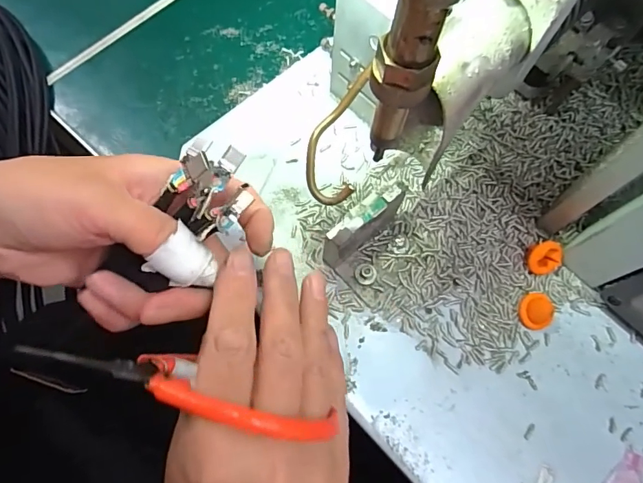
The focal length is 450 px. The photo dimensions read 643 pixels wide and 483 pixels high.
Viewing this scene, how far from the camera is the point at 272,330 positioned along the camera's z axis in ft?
0.571

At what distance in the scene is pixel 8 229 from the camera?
0.175 meters

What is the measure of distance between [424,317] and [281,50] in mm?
218

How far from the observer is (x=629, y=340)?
0.251 m

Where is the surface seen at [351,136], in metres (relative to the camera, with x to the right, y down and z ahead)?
(0.020, -0.068, 0.291)

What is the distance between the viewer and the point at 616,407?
9.35 inches

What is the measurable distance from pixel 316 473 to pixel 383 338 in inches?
3.66

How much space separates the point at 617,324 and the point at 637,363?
0.074 ft

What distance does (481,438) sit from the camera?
230 millimetres

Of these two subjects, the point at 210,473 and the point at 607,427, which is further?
the point at 607,427

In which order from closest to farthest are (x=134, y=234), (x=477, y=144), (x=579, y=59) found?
(x=134, y=234), (x=579, y=59), (x=477, y=144)

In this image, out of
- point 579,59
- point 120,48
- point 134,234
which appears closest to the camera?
point 134,234

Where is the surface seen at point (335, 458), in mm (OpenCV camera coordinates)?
(5, 84, 174)

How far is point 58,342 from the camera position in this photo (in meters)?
0.317

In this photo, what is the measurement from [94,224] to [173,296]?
0.134 feet

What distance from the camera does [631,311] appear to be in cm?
24.3

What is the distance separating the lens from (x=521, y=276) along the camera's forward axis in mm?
259

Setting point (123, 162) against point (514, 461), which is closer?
point (123, 162)

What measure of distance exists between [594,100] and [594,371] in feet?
0.594

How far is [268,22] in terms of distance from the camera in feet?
1.116

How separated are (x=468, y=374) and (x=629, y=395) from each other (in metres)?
0.088

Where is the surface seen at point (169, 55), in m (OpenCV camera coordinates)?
(-0.111, -0.136, 0.326)

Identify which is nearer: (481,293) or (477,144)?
(481,293)
